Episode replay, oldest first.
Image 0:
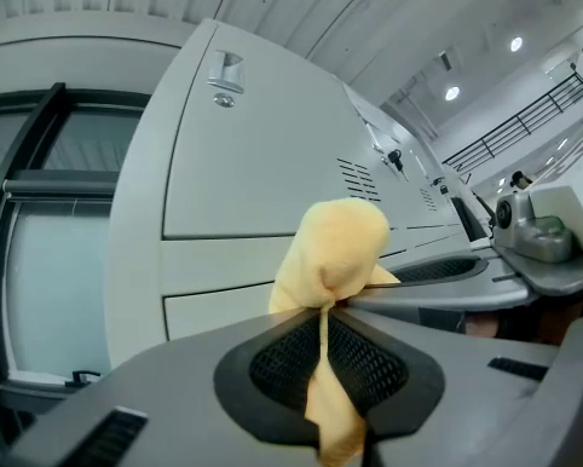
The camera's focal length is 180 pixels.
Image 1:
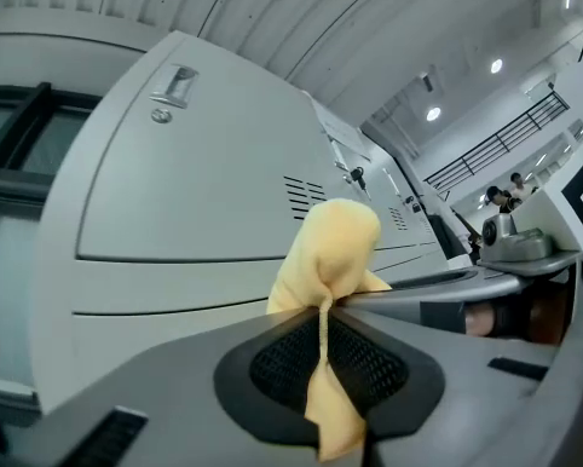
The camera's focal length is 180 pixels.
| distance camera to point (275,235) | 17.5 centimeters |
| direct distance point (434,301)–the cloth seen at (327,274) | 5.7 centimeters |
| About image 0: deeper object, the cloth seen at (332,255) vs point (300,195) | Point (300,195) |
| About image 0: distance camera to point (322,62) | 115.4 centimeters |
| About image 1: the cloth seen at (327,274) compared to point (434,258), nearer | The cloth seen at (327,274) |
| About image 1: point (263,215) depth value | 17.6 centimeters |
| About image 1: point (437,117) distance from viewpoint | 430.1 centimeters |
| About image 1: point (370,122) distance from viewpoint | 398.0 centimeters |
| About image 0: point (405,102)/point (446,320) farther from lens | Point (405,102) |
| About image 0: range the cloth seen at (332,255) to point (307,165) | 12.2 centimeters |
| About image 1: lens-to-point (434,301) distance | 6.6 centimeters |
